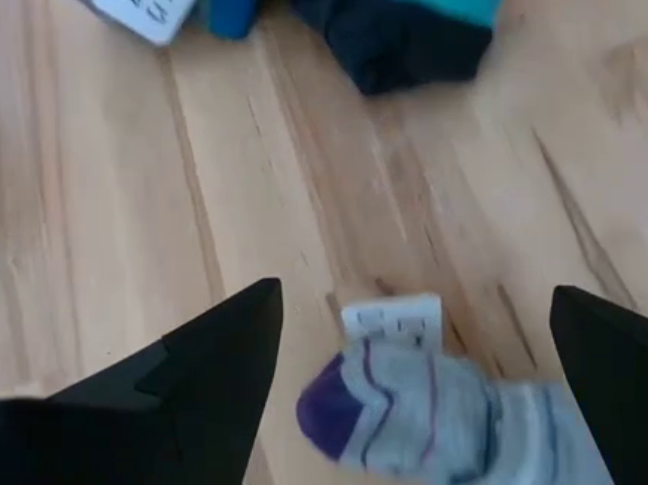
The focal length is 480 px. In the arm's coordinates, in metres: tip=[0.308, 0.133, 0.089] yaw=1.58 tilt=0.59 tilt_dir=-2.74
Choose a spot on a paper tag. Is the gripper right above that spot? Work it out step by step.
Paper tag: pixel (394, 319)
Going straight down, the gripper lands at: (457, 306)
Gap right in the picture ≈ -0.020 m
Gap up in the picture ≈ -0.005 m
Picture right, in the arm's axes = (cos(yaw), sin(yaw)) = (cos(1.58), sin(1.58)) = (-0.009, 1.000)
Picture up, in the arm's axes = (-sin(yaw), cos(yaw)) = (-1.000, -0.009)
Move = gap right × picture right + gap up × picture up = -0.020 × (-0.009, 1.000) + (-0.005) × (-1.000, -0.009) = (0.005, -0.020) m
Goal = tip + move = (0.308, 0.133) + (0.005, -0.020) = (0.313, 0.113) m
Distance to move = √(0.005² + (-0.020)²) = 0.021 m
Lined up (within 0.02 m)? 0.021 ≥ 0.02, so no
